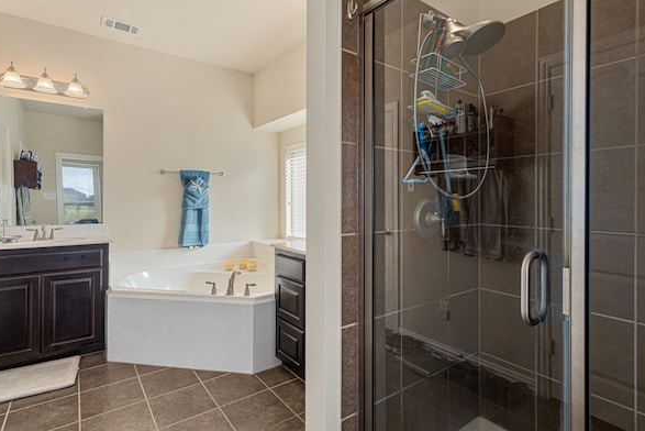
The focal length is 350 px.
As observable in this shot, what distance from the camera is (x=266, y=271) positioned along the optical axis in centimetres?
367

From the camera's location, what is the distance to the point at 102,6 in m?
2.69

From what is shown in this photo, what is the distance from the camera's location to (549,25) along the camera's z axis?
48.3 inches

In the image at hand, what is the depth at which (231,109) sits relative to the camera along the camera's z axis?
155 inches

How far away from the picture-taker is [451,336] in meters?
1.61

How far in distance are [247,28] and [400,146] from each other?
2228mm

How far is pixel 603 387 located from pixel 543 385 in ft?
0.70

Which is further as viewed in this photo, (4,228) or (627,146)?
(4,228)

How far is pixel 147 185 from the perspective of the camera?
3482 mm

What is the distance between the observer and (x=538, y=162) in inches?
51.0

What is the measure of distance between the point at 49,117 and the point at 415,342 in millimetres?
3456

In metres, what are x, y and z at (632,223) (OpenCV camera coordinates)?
(1.15, 0.03, 1.32)

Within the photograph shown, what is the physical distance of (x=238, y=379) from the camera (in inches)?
98.1

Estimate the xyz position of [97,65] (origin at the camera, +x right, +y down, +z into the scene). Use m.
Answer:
(-2.08, -1.38, 3.19)

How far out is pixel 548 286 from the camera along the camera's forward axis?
118 cm

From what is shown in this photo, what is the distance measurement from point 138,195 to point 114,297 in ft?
3.62

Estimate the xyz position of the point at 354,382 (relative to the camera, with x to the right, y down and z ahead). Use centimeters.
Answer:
(14, 74, 158)

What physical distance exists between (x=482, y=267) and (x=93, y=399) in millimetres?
2416

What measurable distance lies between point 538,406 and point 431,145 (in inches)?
42.8

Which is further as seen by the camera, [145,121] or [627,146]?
[145,121]

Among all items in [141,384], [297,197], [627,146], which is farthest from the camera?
[297,197]

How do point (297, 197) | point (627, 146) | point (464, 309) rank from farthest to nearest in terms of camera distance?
point (297, 197), point (464, 309), point (627, 146)
